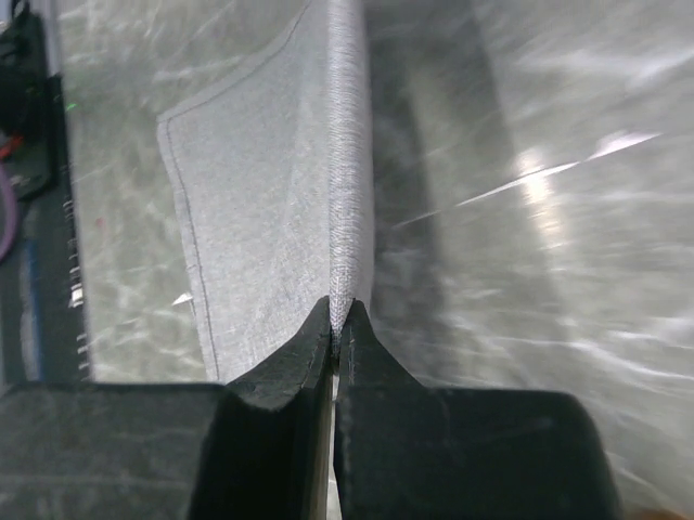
depth gap the spot at pixel 466,48 vs the spot at pixel 631,163: 4.1 cm
depth gap the spot at pixel 246,355 vs the spot at pixel 486,347: 6.0 cm
depth gap the spot at pixel 292,94 vs the spot at pixel 631,28: 8.1 cm
the spot at pixel 306,169 camera depth: 28.7 cm
true distance the spot at pixel 306,169 to the spot at pixel 466,48: 12.5 cm
3D dist the spot at pixel 631,163 to the spot at pixel 631,28: 7.2 cm
dist the spot at pixel 486,347 to the spot at pixel 292,94: 21.4 cm
